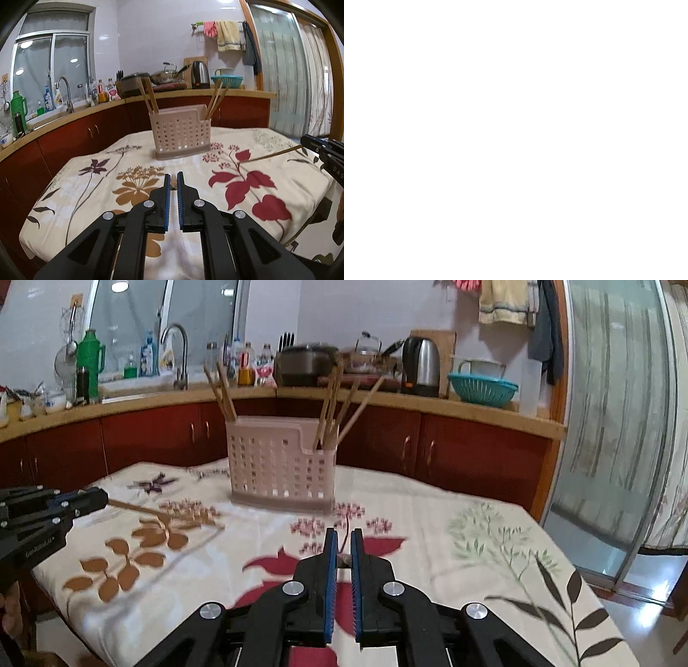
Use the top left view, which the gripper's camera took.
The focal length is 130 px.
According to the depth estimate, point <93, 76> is 125 cm from the camera.
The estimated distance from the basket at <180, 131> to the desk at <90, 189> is 31 cm.
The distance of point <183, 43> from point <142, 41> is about 57 cm.
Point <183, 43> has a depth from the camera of 114 cm.
